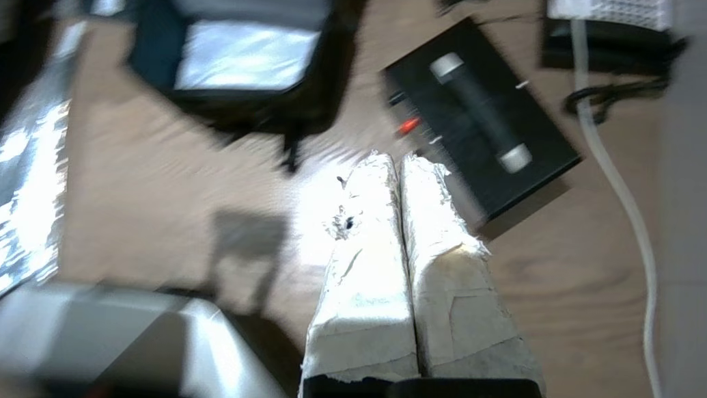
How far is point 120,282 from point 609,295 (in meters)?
0.846

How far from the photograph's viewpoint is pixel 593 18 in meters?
0.750

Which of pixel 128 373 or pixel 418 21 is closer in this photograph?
pixel 128 373

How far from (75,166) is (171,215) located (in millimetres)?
221

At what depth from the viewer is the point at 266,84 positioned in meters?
0.838

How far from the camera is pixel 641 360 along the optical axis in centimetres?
70.3

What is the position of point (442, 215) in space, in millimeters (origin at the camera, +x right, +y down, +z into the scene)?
(19, 4, 94)

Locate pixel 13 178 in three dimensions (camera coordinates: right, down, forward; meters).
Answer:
(-0.632, -0.039, 0.819)

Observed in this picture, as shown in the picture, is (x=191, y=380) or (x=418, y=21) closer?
(x=191, y=380)

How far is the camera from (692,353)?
0.636 meters

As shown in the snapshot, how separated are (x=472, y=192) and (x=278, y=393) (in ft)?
1.189

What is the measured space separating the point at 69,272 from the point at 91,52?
0.435 m

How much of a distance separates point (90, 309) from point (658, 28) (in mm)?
973

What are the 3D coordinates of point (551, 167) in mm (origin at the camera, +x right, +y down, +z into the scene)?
(277, -44, 613)

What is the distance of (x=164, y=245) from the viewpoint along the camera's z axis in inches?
31.62

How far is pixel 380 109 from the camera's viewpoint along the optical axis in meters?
0.811

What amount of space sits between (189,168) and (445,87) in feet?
1.593

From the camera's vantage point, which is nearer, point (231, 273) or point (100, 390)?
point (100, 390)

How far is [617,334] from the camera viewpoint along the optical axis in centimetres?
71.1

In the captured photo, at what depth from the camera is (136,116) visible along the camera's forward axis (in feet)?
2.795

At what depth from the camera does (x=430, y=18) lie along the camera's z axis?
835 millimetres
